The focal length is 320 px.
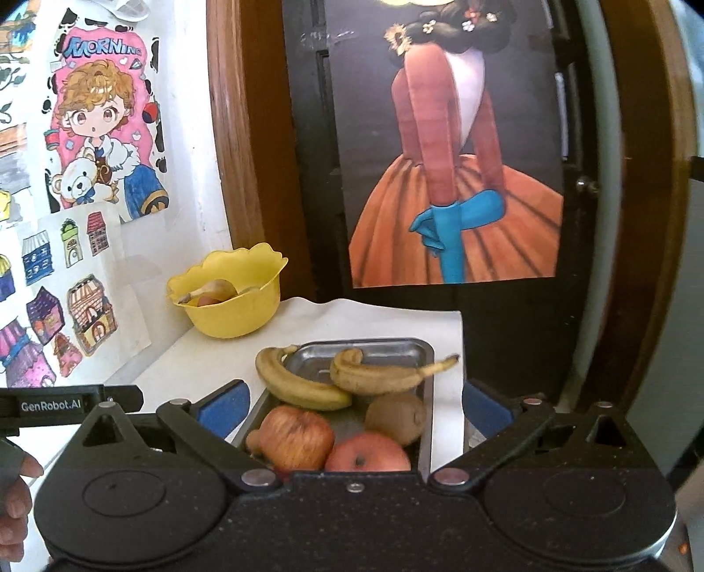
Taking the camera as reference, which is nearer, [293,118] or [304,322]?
[304,322]

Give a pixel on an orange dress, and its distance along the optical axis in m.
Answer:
(458, 185), 0.762 m

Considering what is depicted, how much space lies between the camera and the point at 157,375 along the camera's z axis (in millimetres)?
452

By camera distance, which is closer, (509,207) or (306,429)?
(306,429)

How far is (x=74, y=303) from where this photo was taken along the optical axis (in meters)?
0.339

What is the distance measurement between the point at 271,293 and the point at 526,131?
737 millimetres

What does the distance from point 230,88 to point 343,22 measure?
363 mm

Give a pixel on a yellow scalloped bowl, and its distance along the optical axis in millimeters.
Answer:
(233, 317), 491 millimeters

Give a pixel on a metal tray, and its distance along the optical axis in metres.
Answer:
(398, 348), 0.449 metres

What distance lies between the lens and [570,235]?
2.604 ft

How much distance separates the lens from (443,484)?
5.3 cm

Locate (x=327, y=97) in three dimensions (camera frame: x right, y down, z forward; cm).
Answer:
(-6.8, -49.9, 68.3)

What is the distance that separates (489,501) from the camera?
47 millimetres

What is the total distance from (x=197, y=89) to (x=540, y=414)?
722 mm

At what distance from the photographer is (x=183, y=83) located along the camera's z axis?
48.2 centimetres

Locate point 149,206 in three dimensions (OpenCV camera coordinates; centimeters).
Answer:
(-36.4, -17.0, 47.9)

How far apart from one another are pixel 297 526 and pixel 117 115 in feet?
1.983

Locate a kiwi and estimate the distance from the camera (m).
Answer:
[396, 418], 0.280 m

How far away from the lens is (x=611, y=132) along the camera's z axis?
0.594 metres

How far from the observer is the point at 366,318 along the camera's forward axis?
56.7 centimetres
